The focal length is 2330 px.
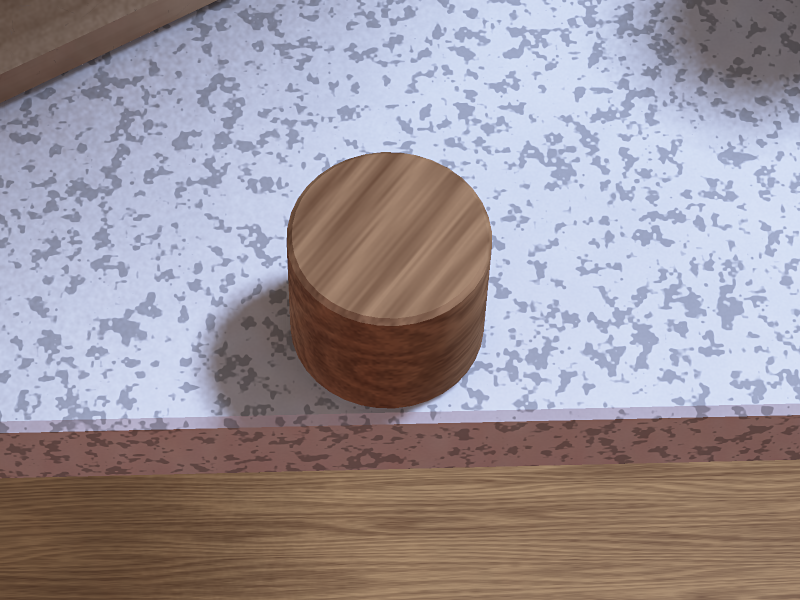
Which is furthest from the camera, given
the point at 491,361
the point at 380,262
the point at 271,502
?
the point at 271,502

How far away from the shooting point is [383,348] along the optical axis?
51.2cm

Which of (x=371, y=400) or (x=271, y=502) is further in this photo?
(x=271, y=502)

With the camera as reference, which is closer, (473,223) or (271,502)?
(473,223)

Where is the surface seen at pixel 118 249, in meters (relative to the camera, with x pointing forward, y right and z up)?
(0.558, -0.067, 0.012)

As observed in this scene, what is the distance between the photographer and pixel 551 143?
1.890 ft

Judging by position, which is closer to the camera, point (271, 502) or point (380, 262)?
point (380, 262)

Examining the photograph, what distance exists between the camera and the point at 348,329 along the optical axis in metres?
0.509

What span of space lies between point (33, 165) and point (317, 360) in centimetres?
9.4

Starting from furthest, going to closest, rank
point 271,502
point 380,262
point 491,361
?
point 271,502 > point 491,361 > point 380,262

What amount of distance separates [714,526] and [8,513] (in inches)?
18.57

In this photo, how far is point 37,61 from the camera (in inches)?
22.50

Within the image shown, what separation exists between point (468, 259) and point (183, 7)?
122mm

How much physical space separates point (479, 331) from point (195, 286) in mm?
70

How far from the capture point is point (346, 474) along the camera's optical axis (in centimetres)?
157.4

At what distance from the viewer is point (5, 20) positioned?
0.576m

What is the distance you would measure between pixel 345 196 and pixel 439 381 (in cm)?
4.9

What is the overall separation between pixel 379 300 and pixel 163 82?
0.110 m

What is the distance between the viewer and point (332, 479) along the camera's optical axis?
5.156 ft

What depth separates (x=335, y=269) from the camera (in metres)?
0.509

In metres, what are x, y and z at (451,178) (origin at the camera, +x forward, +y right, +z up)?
(0.522, 0.012, 0.027)

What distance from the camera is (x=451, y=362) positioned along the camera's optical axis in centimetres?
52.8

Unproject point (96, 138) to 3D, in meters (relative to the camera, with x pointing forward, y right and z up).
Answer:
(0.575, -0.075, 0.040)
